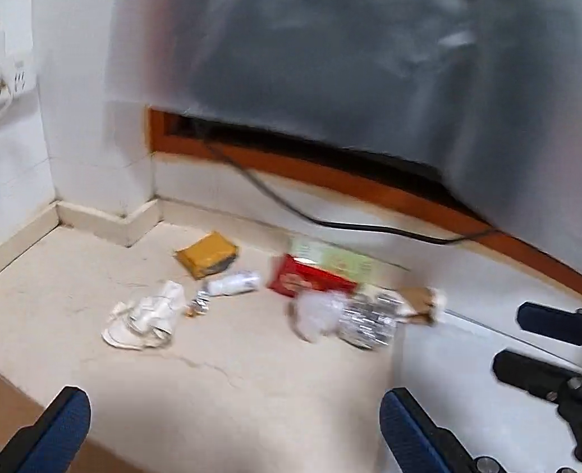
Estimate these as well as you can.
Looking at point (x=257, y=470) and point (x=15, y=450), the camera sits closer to point (x=15, y=450).
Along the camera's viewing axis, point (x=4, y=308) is 32 centimetres out.
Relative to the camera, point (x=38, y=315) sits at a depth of 33 centimetres.
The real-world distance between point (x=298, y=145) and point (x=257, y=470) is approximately 37 centimetres.
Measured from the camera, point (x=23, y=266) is 39 centimetres away.
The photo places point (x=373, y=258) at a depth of 47 centimetres.
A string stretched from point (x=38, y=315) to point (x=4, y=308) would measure 6 centimetres.
